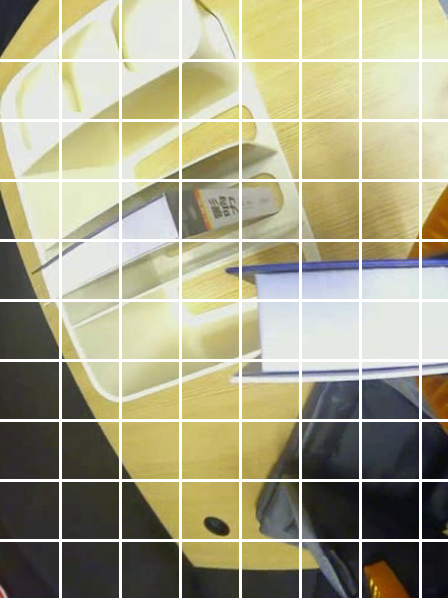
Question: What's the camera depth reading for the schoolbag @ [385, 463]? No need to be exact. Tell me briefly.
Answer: Looks like 44 cm.

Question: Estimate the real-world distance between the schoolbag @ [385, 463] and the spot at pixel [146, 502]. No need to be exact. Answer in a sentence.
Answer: I get 53 cm.

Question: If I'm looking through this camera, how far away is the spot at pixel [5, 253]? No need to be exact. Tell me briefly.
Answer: 56 cm from the camera.

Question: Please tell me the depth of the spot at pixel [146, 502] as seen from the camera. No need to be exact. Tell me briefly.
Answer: Depth: 71 cm.

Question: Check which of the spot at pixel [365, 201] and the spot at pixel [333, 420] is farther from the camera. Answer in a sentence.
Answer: The farther one is the spot at pixel [333, 420].

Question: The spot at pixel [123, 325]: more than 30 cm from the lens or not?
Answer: Yes.

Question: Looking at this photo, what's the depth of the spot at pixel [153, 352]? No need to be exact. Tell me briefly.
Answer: Somewhere near 45 cm.

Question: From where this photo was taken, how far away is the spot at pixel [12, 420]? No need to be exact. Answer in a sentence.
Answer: The depth is 48 cm.

